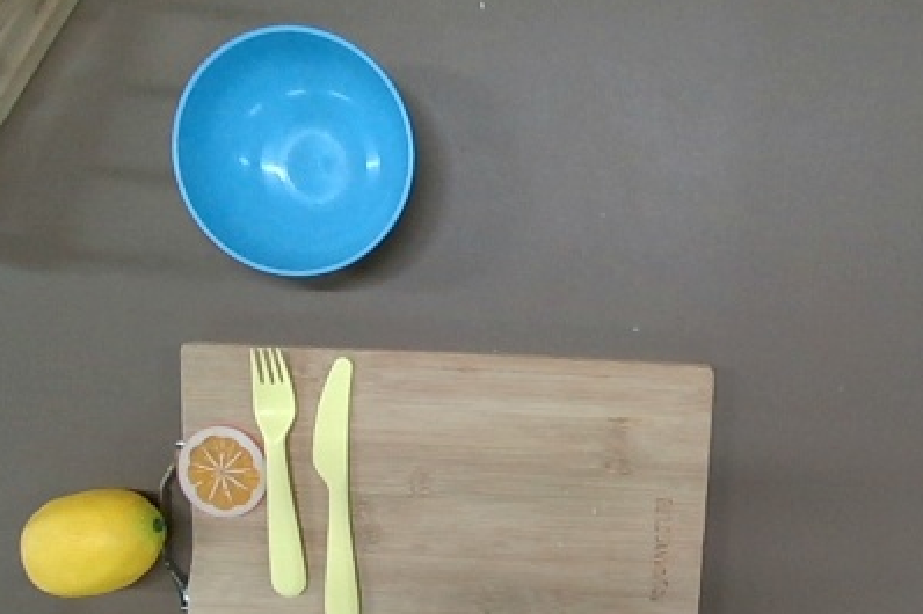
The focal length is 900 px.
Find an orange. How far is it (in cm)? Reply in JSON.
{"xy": [221, 464], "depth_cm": 55.8}
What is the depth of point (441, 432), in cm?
55.8
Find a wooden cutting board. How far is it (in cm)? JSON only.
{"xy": [529, 492], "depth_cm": 56.3}
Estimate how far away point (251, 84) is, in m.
0.507
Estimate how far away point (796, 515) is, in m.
0.577
